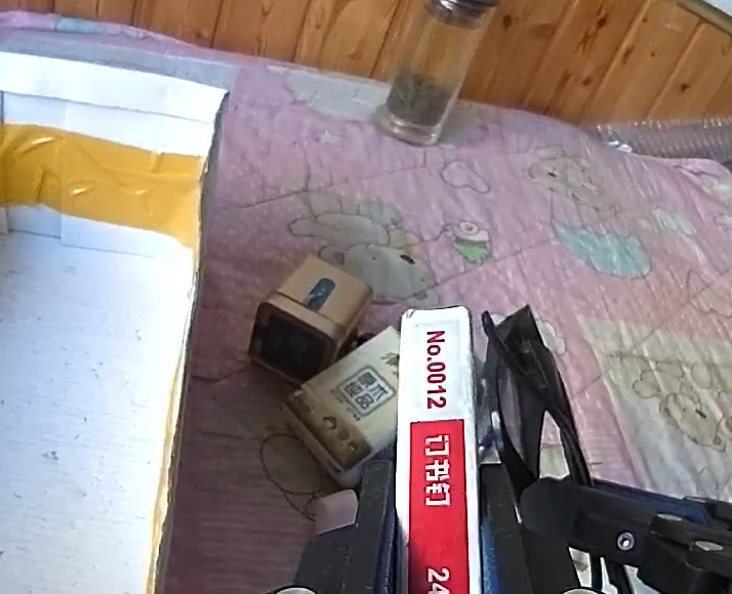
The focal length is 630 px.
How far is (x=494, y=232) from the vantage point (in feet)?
1.700

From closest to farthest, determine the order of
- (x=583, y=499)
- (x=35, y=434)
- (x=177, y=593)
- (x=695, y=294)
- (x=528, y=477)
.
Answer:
(x=583, y=499), (x=528, y=477), (x=177, y=593), (x=35, y=434), (x=695, y=294)

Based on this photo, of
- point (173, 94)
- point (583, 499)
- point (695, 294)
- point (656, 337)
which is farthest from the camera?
point (695, 294)

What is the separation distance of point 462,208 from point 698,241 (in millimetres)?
314

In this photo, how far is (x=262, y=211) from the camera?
447mm

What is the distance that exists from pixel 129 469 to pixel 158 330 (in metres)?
0.090

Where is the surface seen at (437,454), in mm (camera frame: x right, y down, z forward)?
(12, 27, 106)

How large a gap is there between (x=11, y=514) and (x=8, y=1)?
558mm

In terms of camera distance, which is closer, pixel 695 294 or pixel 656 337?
pixel 656 337

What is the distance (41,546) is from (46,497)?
0.025 m

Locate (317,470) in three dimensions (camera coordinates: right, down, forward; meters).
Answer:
(-0.025, 0.087, 0.309)

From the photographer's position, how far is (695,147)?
78.8 centimetres

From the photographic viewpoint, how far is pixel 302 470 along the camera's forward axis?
0.307 meters

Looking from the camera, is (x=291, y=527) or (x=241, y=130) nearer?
(x=291, y=527)

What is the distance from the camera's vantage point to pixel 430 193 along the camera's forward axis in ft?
1.748

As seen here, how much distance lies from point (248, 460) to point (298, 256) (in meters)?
0.161

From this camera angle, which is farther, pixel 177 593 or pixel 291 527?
pixel 291 527

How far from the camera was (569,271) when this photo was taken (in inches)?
20.14

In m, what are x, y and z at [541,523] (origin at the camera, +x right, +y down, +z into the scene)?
(0.052, 0.068, 0.176)

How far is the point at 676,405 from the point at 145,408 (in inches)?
14.36

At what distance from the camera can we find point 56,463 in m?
0.266

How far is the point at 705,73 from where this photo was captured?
0.714m

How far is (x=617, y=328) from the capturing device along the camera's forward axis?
473mm
